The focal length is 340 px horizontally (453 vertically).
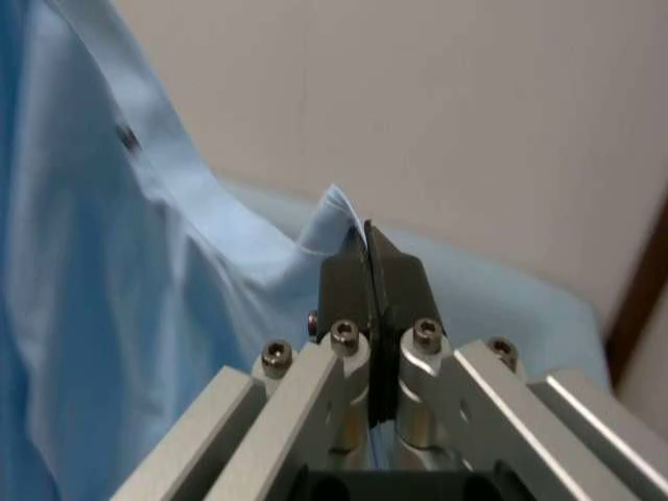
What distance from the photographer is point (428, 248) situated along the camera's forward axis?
0.722 metres

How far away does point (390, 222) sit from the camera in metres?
0.750

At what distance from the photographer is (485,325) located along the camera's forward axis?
681mm

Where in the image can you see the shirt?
(114,260)
